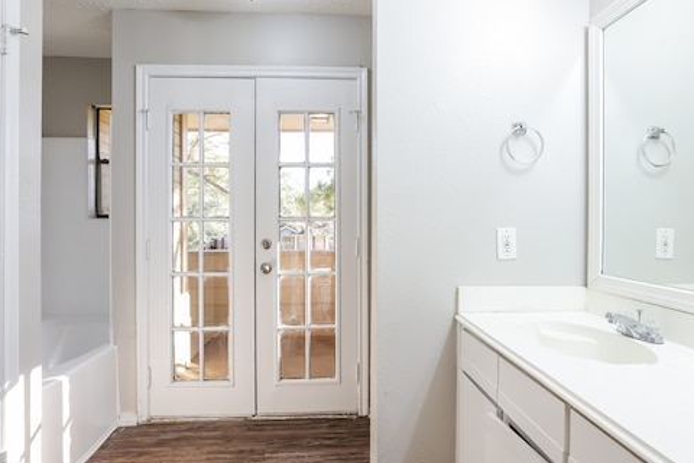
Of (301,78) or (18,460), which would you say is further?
(301,78)

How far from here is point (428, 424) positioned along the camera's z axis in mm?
1614

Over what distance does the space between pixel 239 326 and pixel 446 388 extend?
4.47 feet

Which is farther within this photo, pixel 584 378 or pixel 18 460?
pixel 18 460

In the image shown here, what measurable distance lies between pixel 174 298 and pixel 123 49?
153 centimetres

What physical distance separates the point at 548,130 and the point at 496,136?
221 millimetres

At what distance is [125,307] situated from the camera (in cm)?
243

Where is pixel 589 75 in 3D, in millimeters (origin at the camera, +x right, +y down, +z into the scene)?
(983, -633, 1566)

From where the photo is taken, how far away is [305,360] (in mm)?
2518

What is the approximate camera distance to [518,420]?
1.10m

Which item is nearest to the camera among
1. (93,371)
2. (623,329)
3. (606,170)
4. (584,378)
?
(584,378)

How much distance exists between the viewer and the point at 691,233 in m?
1.23

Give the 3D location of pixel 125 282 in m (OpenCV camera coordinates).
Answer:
(-1.33, 0.30, 2.42)

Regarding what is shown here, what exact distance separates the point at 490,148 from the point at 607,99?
19.0 inches

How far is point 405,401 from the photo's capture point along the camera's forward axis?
5.29 feet

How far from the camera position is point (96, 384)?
222cm

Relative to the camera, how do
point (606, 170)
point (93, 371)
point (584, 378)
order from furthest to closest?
point (93, 371) > point (606, 170) > point (584, 378)

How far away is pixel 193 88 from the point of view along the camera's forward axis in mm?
2410

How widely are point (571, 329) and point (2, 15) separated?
2.35 meters

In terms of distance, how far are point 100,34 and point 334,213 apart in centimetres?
201

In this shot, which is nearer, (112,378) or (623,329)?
(623,329)

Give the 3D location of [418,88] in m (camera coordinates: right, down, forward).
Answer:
(0.29, -0.57, 1.55)

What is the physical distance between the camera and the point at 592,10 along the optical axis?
61.2 inches
